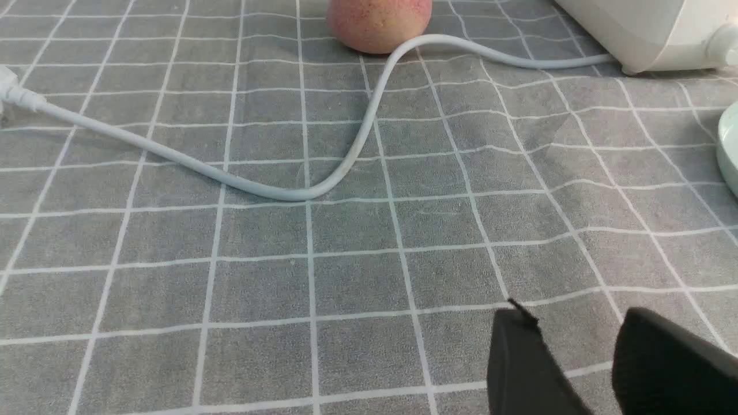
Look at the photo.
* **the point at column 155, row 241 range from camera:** 26 centimetres.
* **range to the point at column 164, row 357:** 21 centimetres.
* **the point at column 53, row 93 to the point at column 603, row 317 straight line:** 35 centimetres.
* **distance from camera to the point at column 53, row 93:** 33 centimetres.
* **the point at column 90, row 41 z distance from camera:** 37 centimetres.
